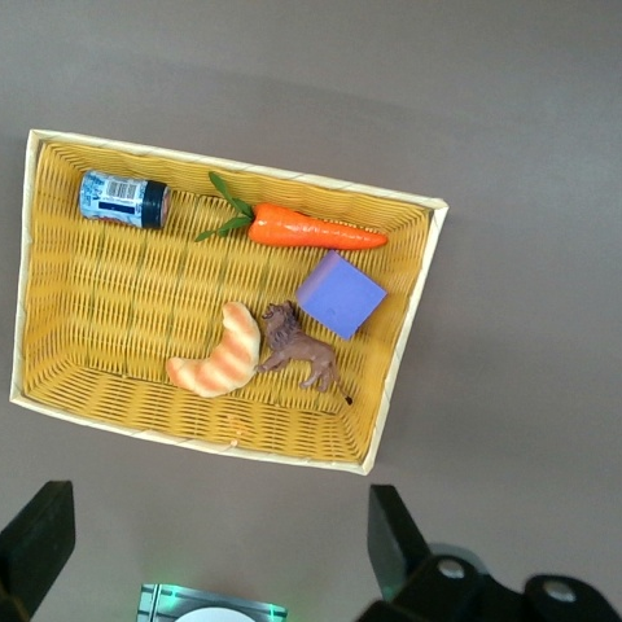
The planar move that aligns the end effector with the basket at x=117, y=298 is 143 mm left and 30 mm up.
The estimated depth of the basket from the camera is 553 mm.
